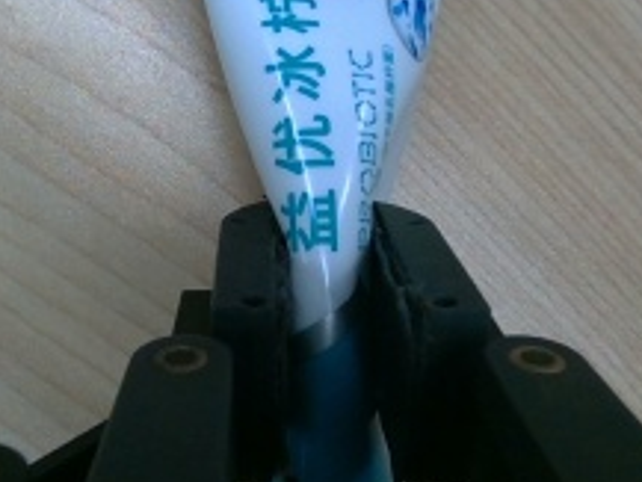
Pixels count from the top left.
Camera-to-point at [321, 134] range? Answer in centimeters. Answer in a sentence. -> The estimated depth of the point at [321, 134] from the camera is 8.4 centimeters.
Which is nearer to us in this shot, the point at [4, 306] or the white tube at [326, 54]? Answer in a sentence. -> Of the point at [4, 306] and the white tube at [326, 54], nearest the camera position is the white tube at [326, 54].
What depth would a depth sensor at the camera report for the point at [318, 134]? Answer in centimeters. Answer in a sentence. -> The distance between the lens and the point at [318, 134] is 8.4 centimeters.
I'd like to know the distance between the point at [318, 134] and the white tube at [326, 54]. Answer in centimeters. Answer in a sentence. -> In the real scene, the point at [318, 134] and the white tube at [326, 54] are separated by 1.1 centimeters, point to point.
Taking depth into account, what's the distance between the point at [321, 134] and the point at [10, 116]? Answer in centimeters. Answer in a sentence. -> The 3D distance between the point at [321, 134] and the point at [10, 116] comes to 6.1 centimeters.
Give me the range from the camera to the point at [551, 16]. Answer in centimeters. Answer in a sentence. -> The point at [551, 16] appears at a camera distance of 12.7 centimeters.
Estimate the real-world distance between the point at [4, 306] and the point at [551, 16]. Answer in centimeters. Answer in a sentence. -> From the point at [4, 306] to the point at [551, 16] it is 11.6 centimeters.
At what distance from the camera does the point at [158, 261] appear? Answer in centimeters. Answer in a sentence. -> Looking through the camera, the point at [158, 261] is about 11.4 centimeters away.
